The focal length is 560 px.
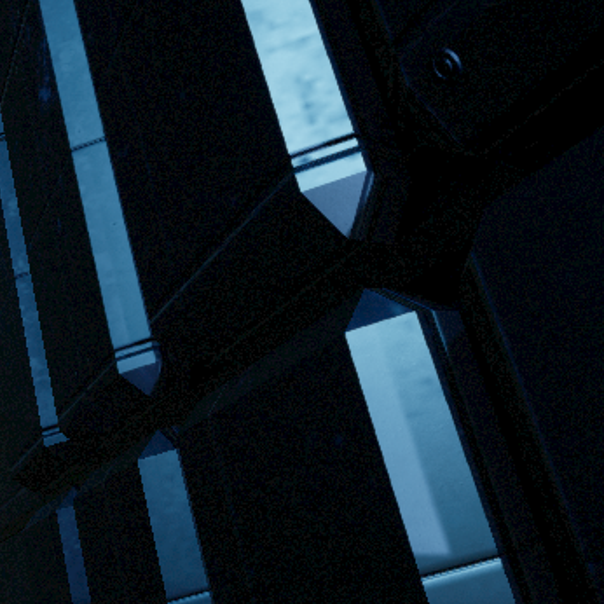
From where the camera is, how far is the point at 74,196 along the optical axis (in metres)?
1.97

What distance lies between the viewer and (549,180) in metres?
0.76

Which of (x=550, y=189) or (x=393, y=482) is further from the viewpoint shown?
(x=393, y=482)

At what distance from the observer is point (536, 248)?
2.33ft

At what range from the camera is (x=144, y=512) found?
1.57 m

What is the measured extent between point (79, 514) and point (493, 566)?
1.70 meters

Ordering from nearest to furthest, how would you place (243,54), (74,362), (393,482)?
(393,482) → (243,54) → (74,362)

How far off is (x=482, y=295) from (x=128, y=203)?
45.6 inches

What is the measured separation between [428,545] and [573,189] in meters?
0.54

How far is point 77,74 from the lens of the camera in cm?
207

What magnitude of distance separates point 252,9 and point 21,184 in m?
1.68

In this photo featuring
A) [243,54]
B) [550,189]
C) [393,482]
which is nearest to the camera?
[550,189]

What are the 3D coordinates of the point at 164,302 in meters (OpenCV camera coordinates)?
(-0.36, 0.01, 1.46)

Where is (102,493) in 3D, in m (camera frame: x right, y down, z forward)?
(-0.69, 0.66, 1.82)

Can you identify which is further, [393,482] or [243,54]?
[243,54]

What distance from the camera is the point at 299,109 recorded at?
1109mm

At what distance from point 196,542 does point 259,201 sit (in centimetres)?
97

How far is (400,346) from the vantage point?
94 cm

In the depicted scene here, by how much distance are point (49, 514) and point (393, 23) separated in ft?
7.52

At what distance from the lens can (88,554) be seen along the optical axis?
1.94 m

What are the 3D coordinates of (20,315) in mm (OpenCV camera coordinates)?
(-1295, 74, 2551)

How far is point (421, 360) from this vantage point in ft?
3.04
